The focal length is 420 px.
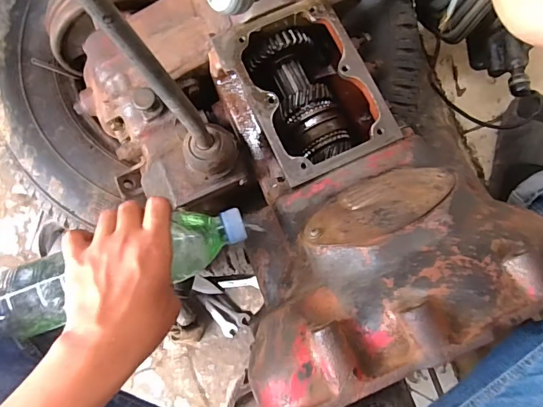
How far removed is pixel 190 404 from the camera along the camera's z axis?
32.59 inches

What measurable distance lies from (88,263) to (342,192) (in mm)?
256

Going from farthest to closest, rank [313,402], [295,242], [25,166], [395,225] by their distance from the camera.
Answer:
1. [25,166]
2. [295,242]
3. [395,225]
4. [313,402]

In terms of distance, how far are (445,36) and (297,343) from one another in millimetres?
520

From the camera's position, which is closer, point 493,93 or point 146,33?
point 146,33

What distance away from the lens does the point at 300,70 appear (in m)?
0.53

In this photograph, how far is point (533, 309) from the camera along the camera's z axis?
0.33 meters

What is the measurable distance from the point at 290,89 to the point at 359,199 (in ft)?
0.60

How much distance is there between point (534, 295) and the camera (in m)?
0.33

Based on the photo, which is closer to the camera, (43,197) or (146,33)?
(146,33)

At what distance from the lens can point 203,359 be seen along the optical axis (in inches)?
32.65

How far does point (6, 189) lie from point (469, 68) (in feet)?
3.08

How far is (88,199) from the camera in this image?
650 mm

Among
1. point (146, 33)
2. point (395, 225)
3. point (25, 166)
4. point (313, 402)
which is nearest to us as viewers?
point (313, 402)

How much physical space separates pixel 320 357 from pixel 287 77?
0.34 m

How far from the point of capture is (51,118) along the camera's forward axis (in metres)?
0.67

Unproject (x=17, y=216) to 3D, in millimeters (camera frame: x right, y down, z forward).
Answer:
(-525, 24, 867)

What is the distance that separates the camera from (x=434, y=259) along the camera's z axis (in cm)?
35.7

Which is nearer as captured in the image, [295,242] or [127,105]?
[295,242]

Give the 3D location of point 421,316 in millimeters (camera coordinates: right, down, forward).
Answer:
(111, 83, 318)

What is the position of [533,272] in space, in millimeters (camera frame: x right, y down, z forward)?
(205, 53, 332)

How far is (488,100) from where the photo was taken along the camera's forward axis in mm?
741

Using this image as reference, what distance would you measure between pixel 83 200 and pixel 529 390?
0.60 m
